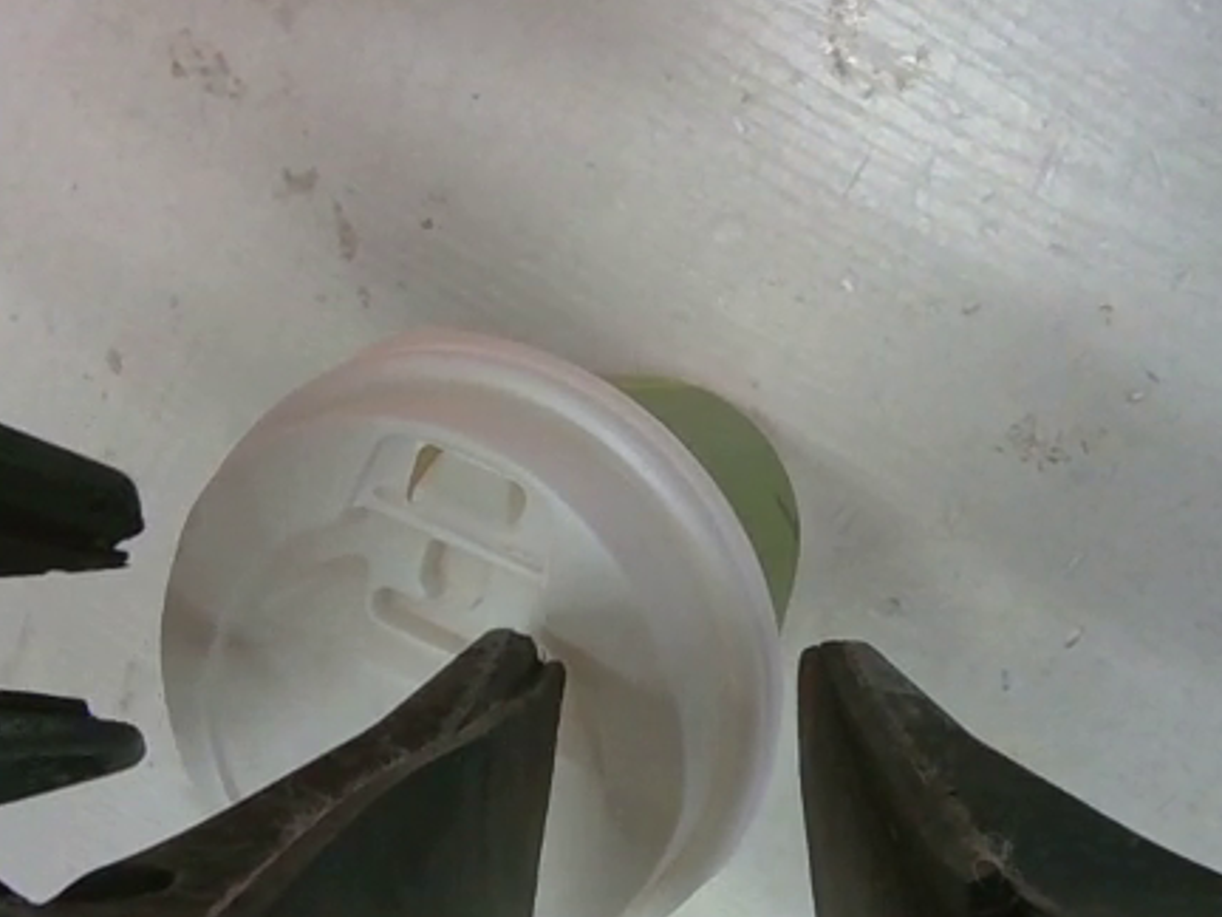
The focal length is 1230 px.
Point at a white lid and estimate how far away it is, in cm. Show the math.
Pixel: (459, 496)
Opposite edges: (210, 484), (768, 772)
Size in the image = sqrt((768 - 210)**2 + (772 - 484)**2) = 628 px
Real size ~ 8.1 cm
Depth = focal length * real size / size in the image = 1230 * 8.1 / 628 = 15.9 cm
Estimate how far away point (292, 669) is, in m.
0.162
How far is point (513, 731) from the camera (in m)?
0.122
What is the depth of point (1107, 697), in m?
0.258
